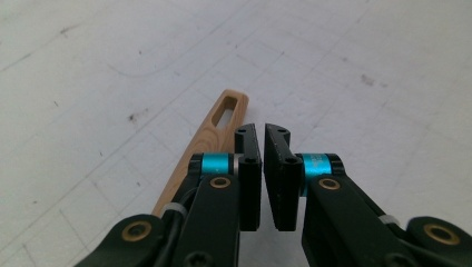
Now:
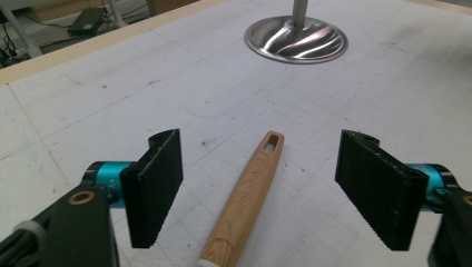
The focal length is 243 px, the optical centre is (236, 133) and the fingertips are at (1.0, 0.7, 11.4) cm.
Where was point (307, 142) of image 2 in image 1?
[285, 102]
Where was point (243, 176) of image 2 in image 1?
[180, 165]
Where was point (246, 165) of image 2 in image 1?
[186, 149]
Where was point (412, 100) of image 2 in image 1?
[446, 18]
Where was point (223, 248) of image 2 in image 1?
out of view
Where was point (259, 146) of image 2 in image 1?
[207, 117]
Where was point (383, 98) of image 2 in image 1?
[400, 20]
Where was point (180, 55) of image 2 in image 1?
out of view
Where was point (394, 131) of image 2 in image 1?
[417, 72]
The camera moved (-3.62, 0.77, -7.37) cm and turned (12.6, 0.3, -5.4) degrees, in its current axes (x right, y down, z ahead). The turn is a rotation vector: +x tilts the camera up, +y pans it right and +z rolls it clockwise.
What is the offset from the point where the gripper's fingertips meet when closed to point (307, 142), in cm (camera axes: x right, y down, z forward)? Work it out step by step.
Match in image 1: (285, 102)
Lens distortion: small
Without the rotation = (285, 102) rotated by (-12.6, -0.3, 5.4) degrees = (284, 160)
Shift in x = 284 - 307 = -23 px
Pixels from centre = 284 - 236 = 48 px
Depth = (focal length × move right - pixels from centre × move ahead) / shift = (243 × (-3.62) - 48 × (-7.37)) / (-23) = (-879.66 - (-353.76)) / (-23) = -525.9 / (-23) = 22.9 cm
Right of the camera = (x - centre x) × depth / focal length = (307 - 236) × 22.9 / 243 = 6.7 cm
Down from the camera = (y - centre y) × depth / focal length = (142 - 133) × 22.9 / 243 = 0.8 cm
From the fingertips = (right, down, depth) - fingertips = (6.7, 0.8, 22.9) - (1.0, 0.7, 11.4) = (5.7, 0.1, 11.5) cm
Would closing now pinch that exact spot? no
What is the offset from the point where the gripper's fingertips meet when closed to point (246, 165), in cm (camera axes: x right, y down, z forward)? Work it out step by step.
Match in image 1: (186, 149)
Lens distortion: small
Without the rotation = (186, 149) rotated by (-12.6, -0.3, 5.4) degrees = (179, 199)
Shift in x = 179 - 246 = -67 px
Pixels from centre = 179 - 236 = -57 px
Depth = (focal length × move right - pixels from centre × move ahead) / shift = (243 × (-3.62) - (-57) × (-7.37)) / (-67) = (-879.66 - 420.09) / (-67) = -1299.75 / (-67) = 19.4 cm
Right of the camera = (x - centre x) × depth / focal length = (246 - 236) × 19.4 / 243 = 0.8 cm
Down from the camera = (y - centre y) × depth / focal length = (165 - 133) × 19.4 / 243 = 2.6 cm
From the fingertips = (right, down, depth) - fingertips = (0.8, 2.6, 19.4) - (1.0, 0.7, 11.4) = (-0.2, 1.9, 8.0) cm
Would closing now pinch that exact spot? no
